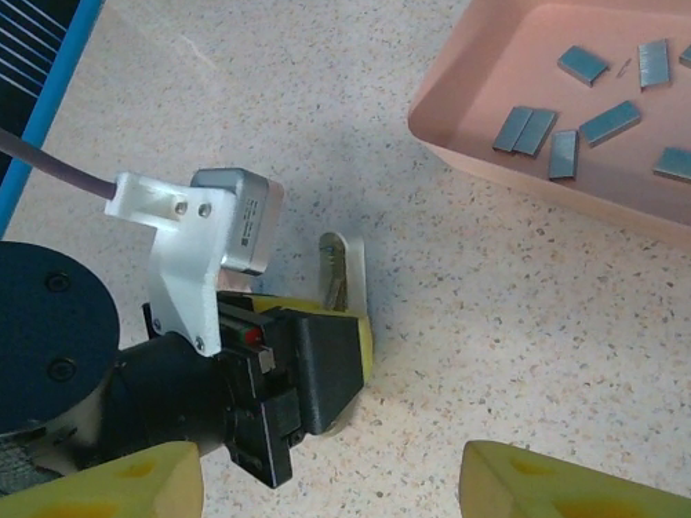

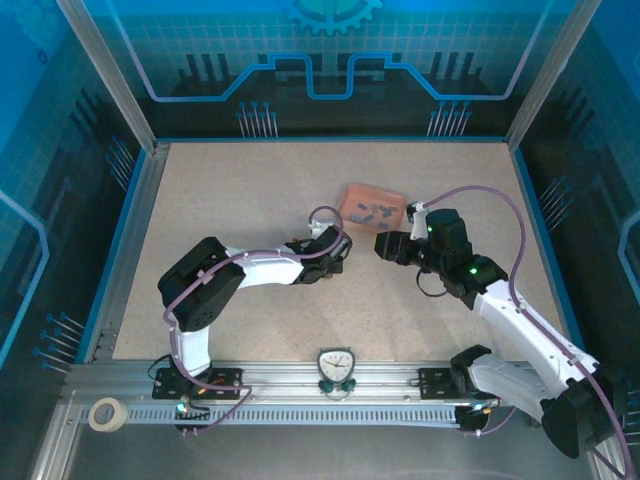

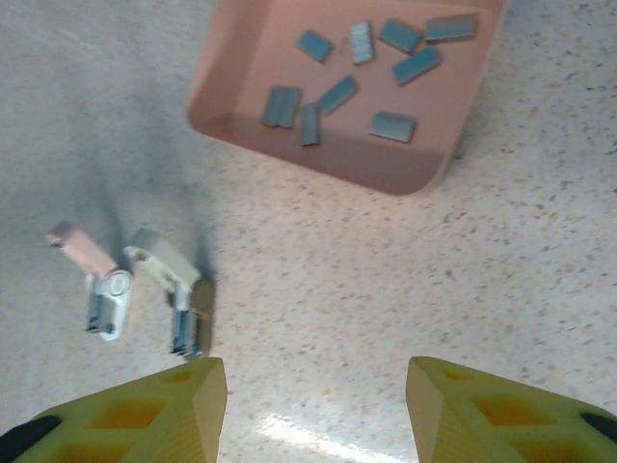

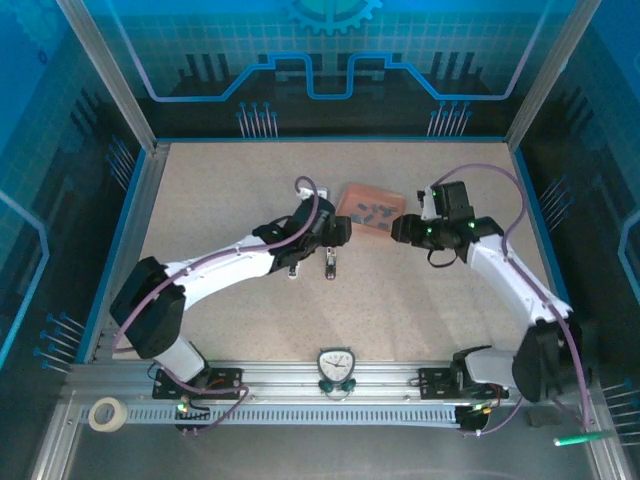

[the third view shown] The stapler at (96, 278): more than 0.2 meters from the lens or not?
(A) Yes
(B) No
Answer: (A) Yes
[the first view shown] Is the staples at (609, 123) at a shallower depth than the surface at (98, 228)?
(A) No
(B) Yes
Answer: (B) Yes
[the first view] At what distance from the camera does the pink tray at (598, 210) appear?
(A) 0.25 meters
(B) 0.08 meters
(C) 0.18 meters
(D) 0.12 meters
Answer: (A) 0.25 meters
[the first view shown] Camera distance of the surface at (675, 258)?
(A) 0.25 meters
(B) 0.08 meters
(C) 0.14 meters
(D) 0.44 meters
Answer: (A) 0.25 meters
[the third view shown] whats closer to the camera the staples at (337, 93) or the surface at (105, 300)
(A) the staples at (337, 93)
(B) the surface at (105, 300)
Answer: (A) the staples at (337, 93)
